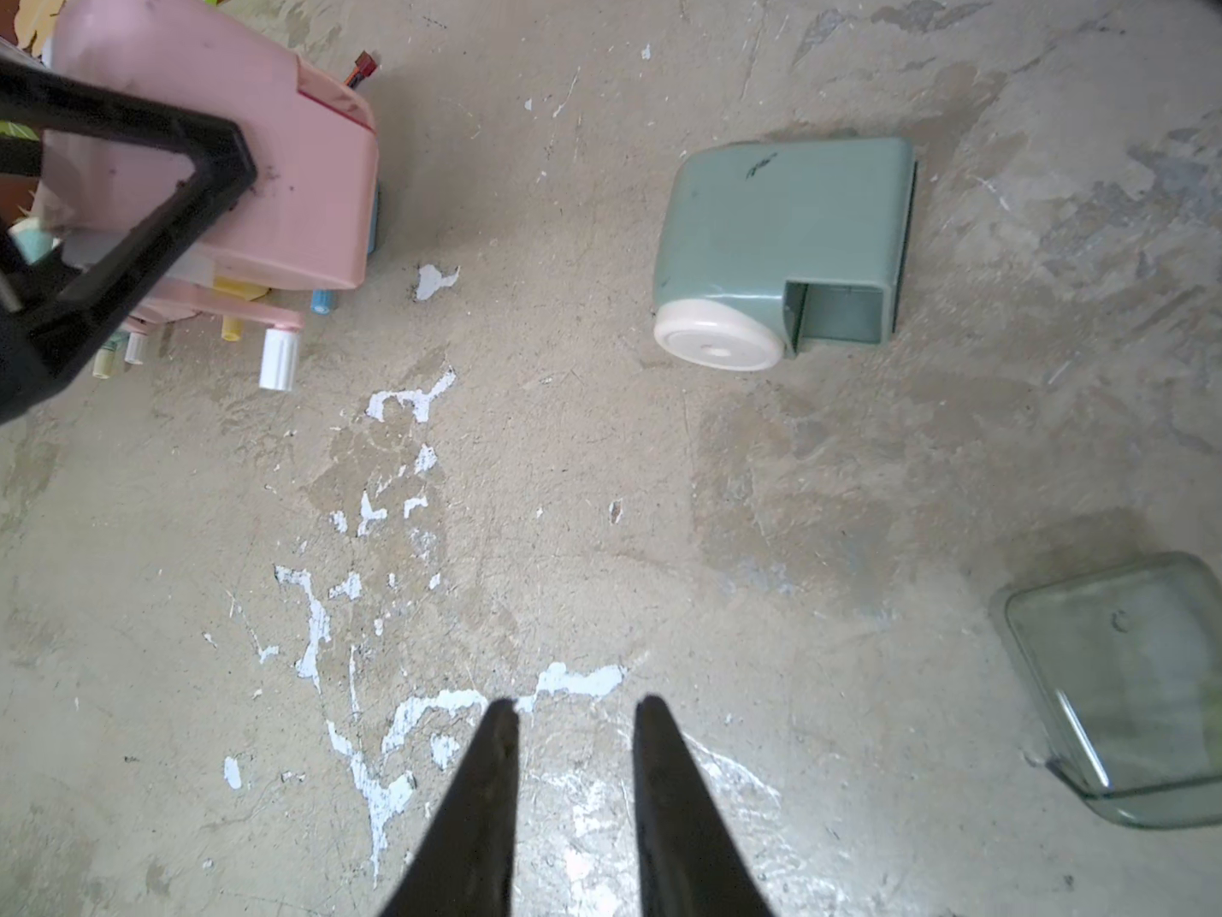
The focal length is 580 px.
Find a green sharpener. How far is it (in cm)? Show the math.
Pixel: (787, 220)
Endpoints: (658, 254), (903, 254)
Apparent size = 903 - 658 = 245 px
Physical size: about 7.9 cm
Distance = focal length * physical size / apparent size = 580 * 7.9 / 245 = 18.7 cm
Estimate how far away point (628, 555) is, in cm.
24.6
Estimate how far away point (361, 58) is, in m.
0.41
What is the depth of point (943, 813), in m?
0.18
